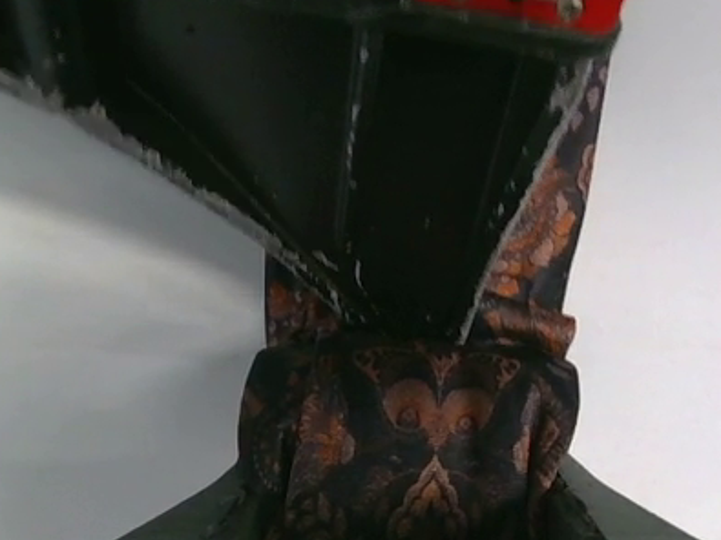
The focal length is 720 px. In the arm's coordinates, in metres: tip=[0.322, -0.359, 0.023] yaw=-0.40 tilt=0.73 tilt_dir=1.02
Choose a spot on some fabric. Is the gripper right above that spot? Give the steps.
Fabric: pixel (400, 460)
Where the gripper would land: (408, 442)
Error right in the image ≈ -0.006 m
Error up in the image ≈ 0.007 m (measured parallel to the ground, though from here the point appears below the landing spot)
Image right, in the arm's axes = (cos(yaw), sin(yaw)) = (cos(-0.40), sin(-0.40)) = (0.921, -0.389)
Image up, in the arm's axes = (-sin(yaw), cos(yaw)) = (0.389, 0.921)
Move = error right * image right + error up * image up = -0.006 * (0.921, -0.389) + 0.007 * (0.389, 0.921) = (-0.003, 0.009) m
Target = tip + move = (0.322, -0.359) + (-0.003, 0.009) = (0.319, -0.350) m
Distance to move = sqrt((-0.003)^2 + 0.009^2) = 0.009 m
Lined up (within 0.02 m)? 0.009 < 0.02, so yes
